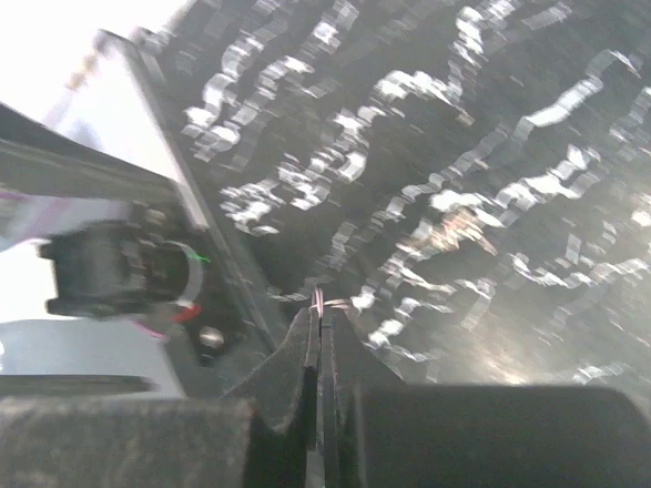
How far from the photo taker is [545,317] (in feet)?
1.105

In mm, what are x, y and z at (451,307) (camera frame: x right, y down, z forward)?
(98, 49, 370)

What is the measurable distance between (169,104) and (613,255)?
1.485 ft

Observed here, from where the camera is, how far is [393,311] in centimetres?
39.4

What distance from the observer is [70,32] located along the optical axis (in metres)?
0.574

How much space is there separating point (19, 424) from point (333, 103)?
418mm

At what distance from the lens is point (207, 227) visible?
500mm

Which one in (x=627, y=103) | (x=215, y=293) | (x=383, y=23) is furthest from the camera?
(x=215, y=293)

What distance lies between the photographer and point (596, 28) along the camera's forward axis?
325 mm

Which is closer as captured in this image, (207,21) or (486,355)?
(486,355)

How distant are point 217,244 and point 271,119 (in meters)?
0.136

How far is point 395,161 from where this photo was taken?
0.397 m

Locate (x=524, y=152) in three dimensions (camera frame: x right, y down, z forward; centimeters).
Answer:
(14.3, -6.6, 34.6)

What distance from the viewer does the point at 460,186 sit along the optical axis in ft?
1.210

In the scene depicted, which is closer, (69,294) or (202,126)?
(69,294)

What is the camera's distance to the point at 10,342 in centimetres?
69.0

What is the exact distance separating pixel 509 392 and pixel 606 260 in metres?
0.334

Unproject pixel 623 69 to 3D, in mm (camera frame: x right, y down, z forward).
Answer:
(197, -116, 316)

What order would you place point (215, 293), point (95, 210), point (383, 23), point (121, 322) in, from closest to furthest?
point (383, 23), point (95, 210), point (215, 293), point (121, 322)

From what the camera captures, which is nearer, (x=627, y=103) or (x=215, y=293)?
(x=627, y=103)

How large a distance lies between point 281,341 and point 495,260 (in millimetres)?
209

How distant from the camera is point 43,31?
1.821 ft
